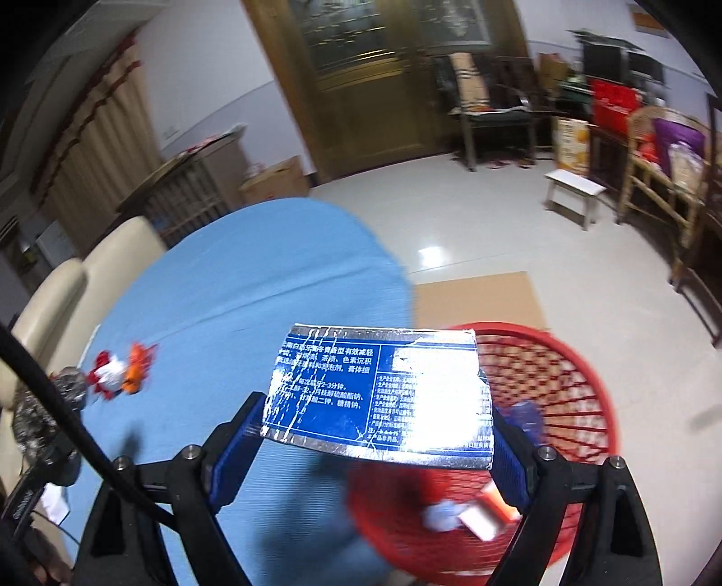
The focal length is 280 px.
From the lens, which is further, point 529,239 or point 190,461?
point 529,239

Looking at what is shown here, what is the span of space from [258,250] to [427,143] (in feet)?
7.83

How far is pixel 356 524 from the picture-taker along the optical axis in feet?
0.53

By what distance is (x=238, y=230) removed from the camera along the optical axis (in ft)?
1.69

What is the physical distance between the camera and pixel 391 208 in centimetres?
168.6

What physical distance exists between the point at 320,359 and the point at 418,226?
1.48m

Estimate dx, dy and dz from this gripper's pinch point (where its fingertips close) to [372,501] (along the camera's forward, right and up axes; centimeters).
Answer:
(5.4, 0.4, -10.8)

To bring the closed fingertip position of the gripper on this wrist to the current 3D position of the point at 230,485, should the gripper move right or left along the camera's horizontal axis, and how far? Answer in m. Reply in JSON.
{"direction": "left", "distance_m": 0.044}

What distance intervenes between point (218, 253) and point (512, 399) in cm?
54.1

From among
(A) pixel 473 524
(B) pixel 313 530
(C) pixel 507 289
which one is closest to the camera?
(B) pixel 313 530

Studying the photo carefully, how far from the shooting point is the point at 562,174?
1.07 meters

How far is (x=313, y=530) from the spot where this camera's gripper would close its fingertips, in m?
0.10

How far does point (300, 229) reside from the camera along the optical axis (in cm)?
40.8

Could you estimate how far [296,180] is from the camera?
205.6cm

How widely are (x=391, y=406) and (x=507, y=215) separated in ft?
5.11

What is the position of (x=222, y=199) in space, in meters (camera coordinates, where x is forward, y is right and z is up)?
(1.785, -1.094, 0.898)

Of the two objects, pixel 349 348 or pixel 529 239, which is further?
pixel 529 239

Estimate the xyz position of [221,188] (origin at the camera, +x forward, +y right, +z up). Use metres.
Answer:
(1.743, -1.090, 0.982)

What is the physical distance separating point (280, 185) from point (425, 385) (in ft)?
7.38

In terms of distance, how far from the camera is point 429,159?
2151 millimetres

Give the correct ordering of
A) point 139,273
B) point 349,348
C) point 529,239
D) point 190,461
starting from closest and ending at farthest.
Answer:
1. point 190,461
2. point 349,348
3. point 139,273
4. point 529,239

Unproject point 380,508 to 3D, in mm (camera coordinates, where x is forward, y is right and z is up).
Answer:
(189, 12, -157)

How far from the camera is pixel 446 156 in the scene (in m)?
2.11

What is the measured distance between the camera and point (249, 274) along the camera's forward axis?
0.36 meters

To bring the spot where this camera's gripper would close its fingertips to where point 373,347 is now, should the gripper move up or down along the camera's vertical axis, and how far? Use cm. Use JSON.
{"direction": "up", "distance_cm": 2.5}

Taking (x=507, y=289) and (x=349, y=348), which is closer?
(x=349, y=348)

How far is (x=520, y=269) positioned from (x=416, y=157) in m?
1.76
